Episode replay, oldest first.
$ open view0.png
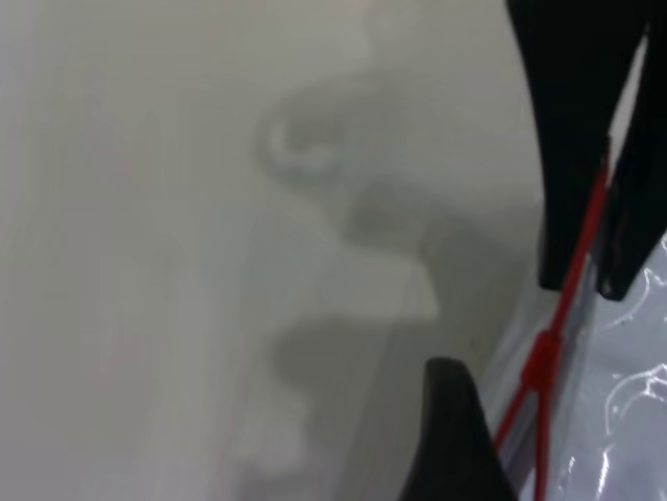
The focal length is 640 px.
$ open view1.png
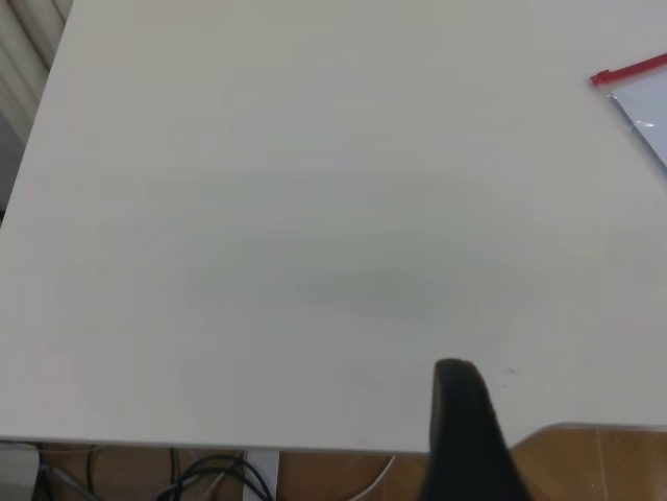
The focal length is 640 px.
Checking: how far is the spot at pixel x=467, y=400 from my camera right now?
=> 107 mm
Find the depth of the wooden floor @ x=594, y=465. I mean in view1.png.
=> 1216 mm
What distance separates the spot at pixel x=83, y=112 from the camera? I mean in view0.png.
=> 301 mm
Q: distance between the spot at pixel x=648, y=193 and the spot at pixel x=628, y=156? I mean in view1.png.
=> 38 mm
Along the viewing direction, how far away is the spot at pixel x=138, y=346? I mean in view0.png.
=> 276 mm
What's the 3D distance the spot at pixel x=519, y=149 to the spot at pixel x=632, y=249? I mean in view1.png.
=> 123 mm
